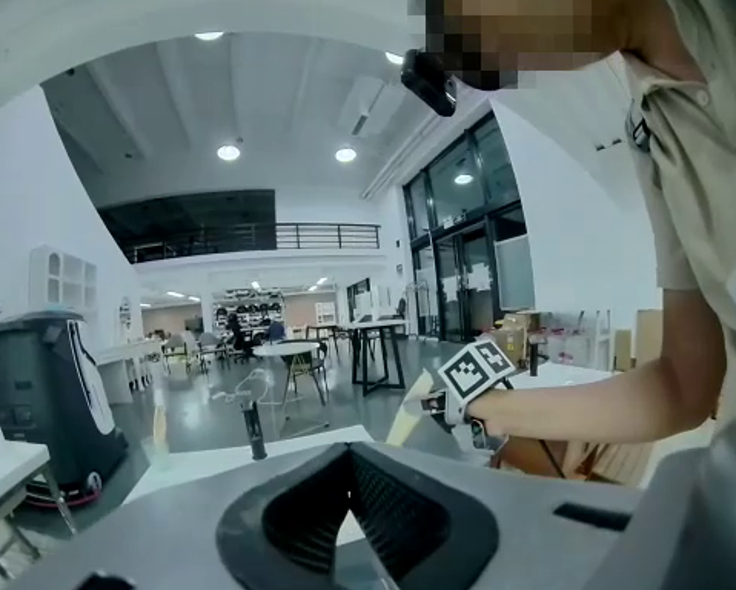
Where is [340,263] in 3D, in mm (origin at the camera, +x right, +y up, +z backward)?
(-806, 945, -6839)

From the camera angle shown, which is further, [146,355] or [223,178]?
[223,178]

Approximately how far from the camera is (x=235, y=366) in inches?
164.47

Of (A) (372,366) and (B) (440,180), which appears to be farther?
(B) (440,180)

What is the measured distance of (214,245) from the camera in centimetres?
620.4

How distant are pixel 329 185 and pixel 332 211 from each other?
872 millimetres

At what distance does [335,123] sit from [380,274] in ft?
15.063

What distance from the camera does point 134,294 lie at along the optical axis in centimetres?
317.0

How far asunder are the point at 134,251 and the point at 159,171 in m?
2.465

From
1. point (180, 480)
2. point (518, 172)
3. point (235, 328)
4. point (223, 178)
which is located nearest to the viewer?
point (180, 480)

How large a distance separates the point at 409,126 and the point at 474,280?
4.140m

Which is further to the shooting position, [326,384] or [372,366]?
[372,366]

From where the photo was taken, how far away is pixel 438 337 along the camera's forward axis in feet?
18.842

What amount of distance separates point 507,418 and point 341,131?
7169 millimetres

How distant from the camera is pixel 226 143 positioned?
542.8cm

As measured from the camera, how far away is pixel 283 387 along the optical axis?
2717 mm

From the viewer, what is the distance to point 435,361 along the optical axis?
3690 millimetres

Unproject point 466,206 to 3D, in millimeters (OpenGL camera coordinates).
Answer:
(2170, 1975, -4929)

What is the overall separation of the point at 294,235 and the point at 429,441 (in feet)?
21.635

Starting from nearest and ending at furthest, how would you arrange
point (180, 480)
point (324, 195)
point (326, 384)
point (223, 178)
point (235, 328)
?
point (180, 480) → point (326, 384) → point (235, 328) → point (223, 178) → point (324, 195)

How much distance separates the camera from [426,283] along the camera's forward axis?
614.4 cm

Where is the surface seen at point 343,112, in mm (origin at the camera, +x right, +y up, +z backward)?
(-456, 4135, -4626)

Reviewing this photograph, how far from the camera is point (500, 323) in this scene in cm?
371.5
